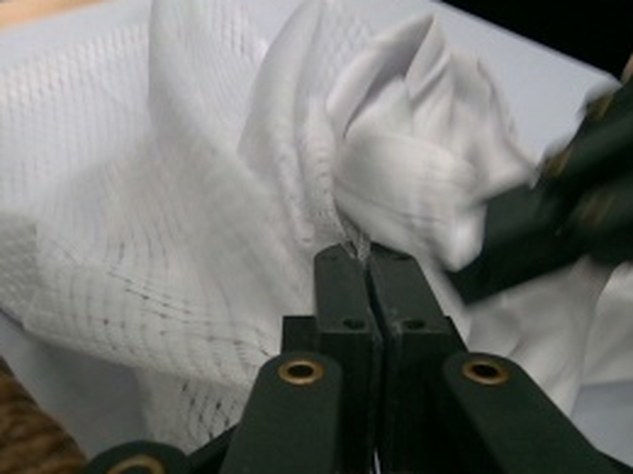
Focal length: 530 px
> Work out whether the spot at pixel (614, 113) or the spot at pixel (13, 52) is the more distant one.
the spot at pixel (13, 52)
> please estimate depth for the spot at pixel (42, 348)
about 202 millimetres
> Which one is more in the foreground, the spot at pixel (132, 59) or the spot at pixel (98, 219)?
the spot at pixel (98, 219)
> Depth comparison between the spot at pixel (529, 210) and the spot at pixel (510, 407): which is farther?
the spot at pixel (529, 210)
> How far is the spot at pixel (510, 407) from the spot at pixel (13, 52)?
about 388 millimetres
> What distance is there between the spot at pixel (132, 59) and the spot at pixel (529, 210)?
about 309 millimetres
